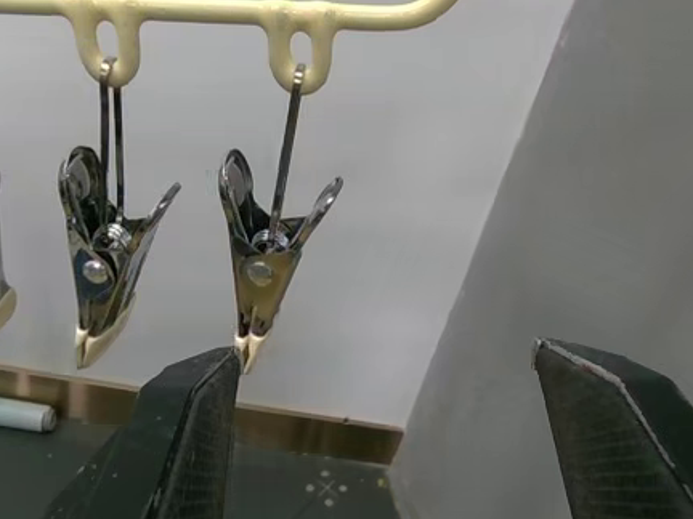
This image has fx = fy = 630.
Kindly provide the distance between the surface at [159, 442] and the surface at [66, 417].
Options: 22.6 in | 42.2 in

42.2 in

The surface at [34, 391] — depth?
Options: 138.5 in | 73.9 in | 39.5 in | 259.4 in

39.5 in

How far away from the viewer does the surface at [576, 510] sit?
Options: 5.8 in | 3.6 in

3.6 in

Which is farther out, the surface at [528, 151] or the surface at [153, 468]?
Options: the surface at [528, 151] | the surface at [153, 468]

the surface at [528, 151]

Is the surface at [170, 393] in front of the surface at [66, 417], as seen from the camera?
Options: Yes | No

Yes

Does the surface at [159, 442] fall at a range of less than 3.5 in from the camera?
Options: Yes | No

Yes

